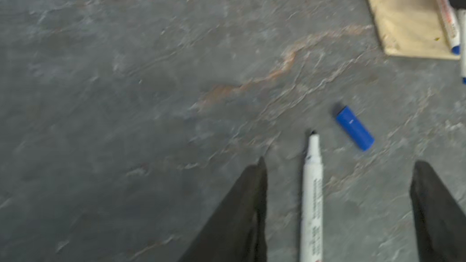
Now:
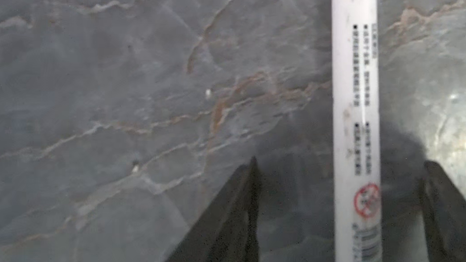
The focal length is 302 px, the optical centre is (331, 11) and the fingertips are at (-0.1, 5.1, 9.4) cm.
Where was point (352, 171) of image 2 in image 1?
[311, 252]
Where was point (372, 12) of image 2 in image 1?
[320, 175]
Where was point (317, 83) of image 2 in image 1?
[292, 213]
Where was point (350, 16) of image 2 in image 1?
[312, 176]
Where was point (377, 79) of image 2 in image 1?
[322, 206]
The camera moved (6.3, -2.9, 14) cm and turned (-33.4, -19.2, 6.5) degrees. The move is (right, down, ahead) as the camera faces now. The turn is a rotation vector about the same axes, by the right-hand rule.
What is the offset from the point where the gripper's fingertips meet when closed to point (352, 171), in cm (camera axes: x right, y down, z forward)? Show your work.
Match in image 1: (311, 252)
Lens distortion: small, but non-square pixels can throw off triangulation
Depth ≈ 8.7 cm
Right of the camera ≈ 0.6 cm
Down from the camera ≈ 4.3 cm
Offset = (right, down, depth) − fingertips = (0.6, 4.3, 8.7) − (-0.1, 5.1, 9.4) = (0.7, -0.8, -0.7) cm
Would the fingertips close on that exact spot? maybe
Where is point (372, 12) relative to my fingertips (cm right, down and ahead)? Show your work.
Match in image 1: (320, 175)
Lens distortion: small
Without the rotation = (320, 175) rotated by (33.4, 19.2, -6.5) degrees = (430, -19)
Shift in x = 430 − 372 = 58 px
Pixels from centre = 430 − 331 = 99 px
Depth = (focal length × move right − pixels from centre × move ahead) / shift = (302 × 6.3 − 99 × 14) / 58 = (1902.6 − 1386) / 58 = 516.6 / 58 = 8.9 cm
Right of the camera = (x − centre x) × depth / focal length = (372 − 331) × 8.9 / 302 = 1.2 cm
Down from the camera = (y − centre y) × depth / focal length = (12 − 11) × 8.9 / 302 = 0.0 cm
Offset = (right, down, depth) − fingertips = (1.2, 0.0, 8.9) − (-0.1, 5.1, 9.4) = (1.3, -5.1, -0.5) cm
Would the fingertips close on that exact spot? no
